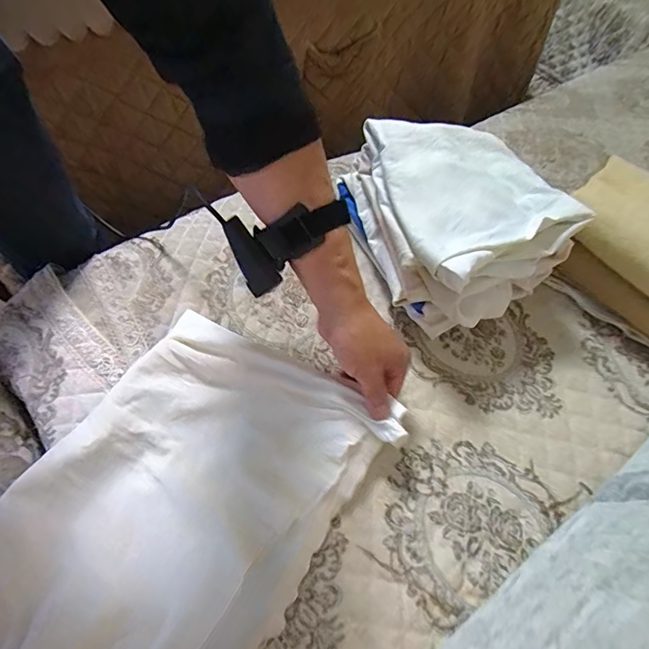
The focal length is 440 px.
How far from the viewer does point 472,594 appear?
381 mm

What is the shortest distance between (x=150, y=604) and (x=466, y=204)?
1.550 feet

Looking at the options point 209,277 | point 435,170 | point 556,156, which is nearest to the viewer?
point 435,170

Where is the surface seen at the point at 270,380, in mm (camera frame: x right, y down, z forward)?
(-53, 54, 425)

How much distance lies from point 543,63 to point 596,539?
165.3 centimetres

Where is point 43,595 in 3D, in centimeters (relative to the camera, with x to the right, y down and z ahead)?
(-22.3, 21.4, 34.5)

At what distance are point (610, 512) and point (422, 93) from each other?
3.275ft

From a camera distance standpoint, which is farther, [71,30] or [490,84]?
[490,84]

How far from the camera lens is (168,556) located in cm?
37.3

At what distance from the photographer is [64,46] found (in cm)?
59.6

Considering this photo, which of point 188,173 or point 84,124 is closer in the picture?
point 84,124

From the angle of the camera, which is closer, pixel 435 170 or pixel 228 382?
pixel 228 382

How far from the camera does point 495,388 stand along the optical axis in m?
0.495

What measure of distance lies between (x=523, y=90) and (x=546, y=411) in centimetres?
114.6

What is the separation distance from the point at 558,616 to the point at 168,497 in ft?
1.048

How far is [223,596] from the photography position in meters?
0.355

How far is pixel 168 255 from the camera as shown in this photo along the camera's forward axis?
0.556 metres

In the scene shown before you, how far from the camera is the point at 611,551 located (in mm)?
327

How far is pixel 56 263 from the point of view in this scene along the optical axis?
59.8 cm

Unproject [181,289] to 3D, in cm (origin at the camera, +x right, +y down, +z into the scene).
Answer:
(-17.2, -4.2, 52.5)

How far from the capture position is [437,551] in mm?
394

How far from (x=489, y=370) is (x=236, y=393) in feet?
0.952

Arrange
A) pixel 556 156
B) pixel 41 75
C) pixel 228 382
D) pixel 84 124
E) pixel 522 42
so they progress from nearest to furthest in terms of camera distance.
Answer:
1. pixel 228 382
2. pixel 41 75
3. pixel 84 124
4. pixel 556 156
5. pixel 522 42
